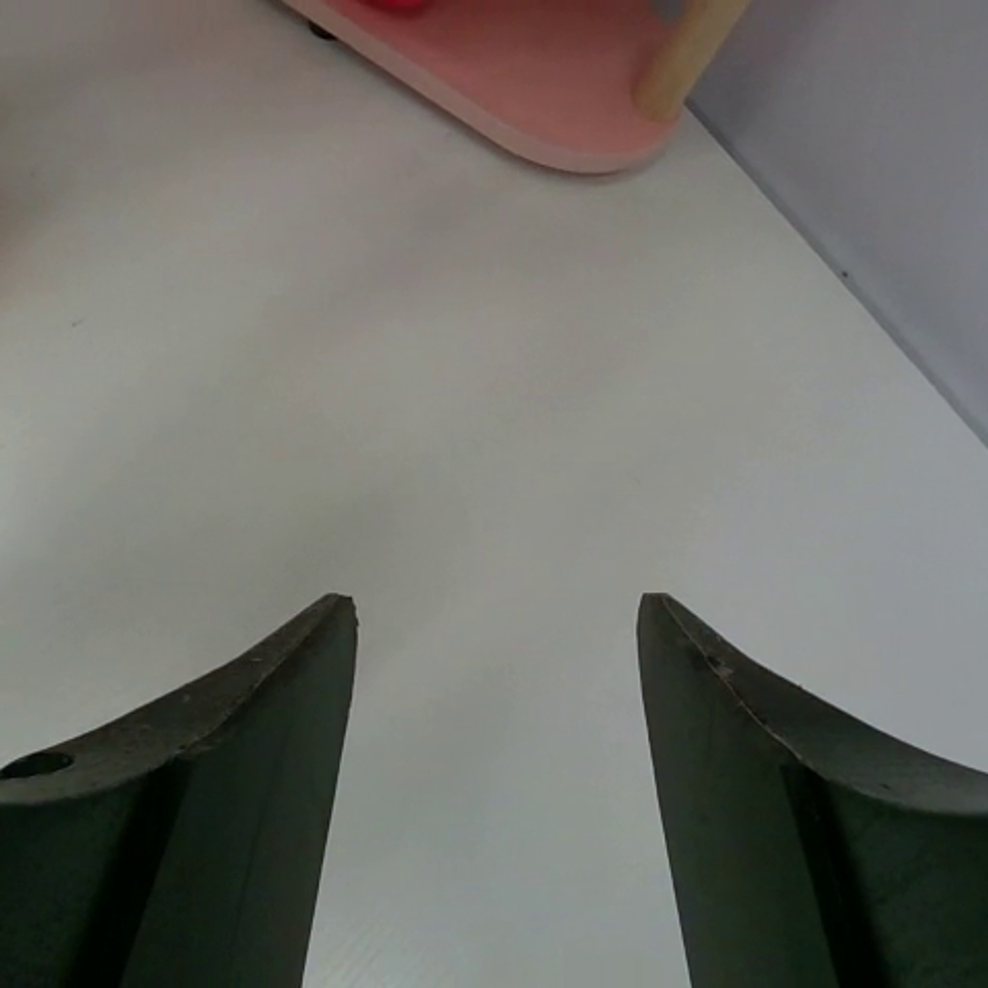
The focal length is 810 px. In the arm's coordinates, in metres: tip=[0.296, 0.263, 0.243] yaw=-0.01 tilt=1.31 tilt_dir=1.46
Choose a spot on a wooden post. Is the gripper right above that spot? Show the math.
Wooden post: pixel (669, 77)
Spot straight below the gripper: (325, 750)
Error right in the image ≈ 0.156 m
Error up in the image ≈ 0.387 m
Image right, in the arm's axes = (cos(yaw), sin(yaw)) = (cos(-0.01), sin(-0.01)) = (1.000, -0.010)
Image up, in the arm's axes = (-sin(yaw), cos(yaw)) = (0.010, 1.000)
Move = error right · image right + error up · image up = 0.156 · (1.000, -0.010) + 0.387 · (0.010, 1.000) = (0.160, 0.385) m
Goal = tip + move = (0.296, 0.263) + (0.160, 0.385) = (0.456, 0.648) m
Distance to move = √(0.160² + 0.385²) = 0.417 m
Lined up (within 0.02 m)? 0.417 ≥ 0.02, so no
